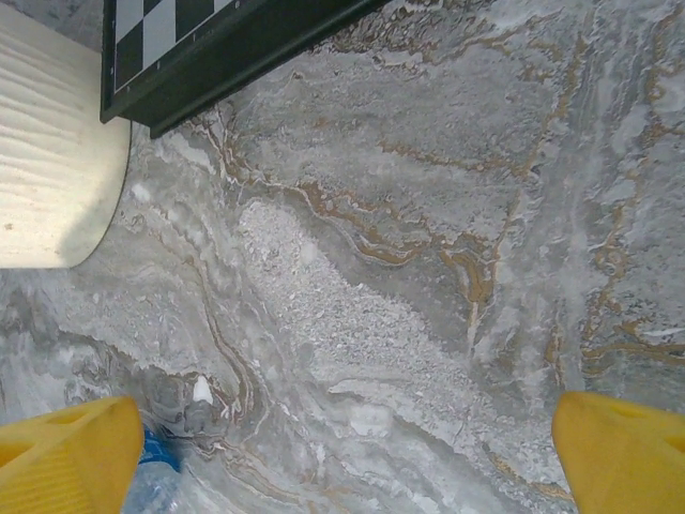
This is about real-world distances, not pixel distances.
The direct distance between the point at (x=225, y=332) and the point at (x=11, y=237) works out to 21.0 cm.
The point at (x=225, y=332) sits 26.9 cm from the camera.
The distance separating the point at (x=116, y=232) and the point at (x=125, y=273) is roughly 4.3 cm.
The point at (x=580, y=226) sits 15.4 cm from the camera.
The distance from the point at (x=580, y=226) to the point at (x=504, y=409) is 7.6 cm.
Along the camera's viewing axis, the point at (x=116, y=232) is 37.2 cm out.
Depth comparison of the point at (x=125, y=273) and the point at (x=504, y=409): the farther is the point at (x=125, y=273).
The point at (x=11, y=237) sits 33.1 cm from the camera.
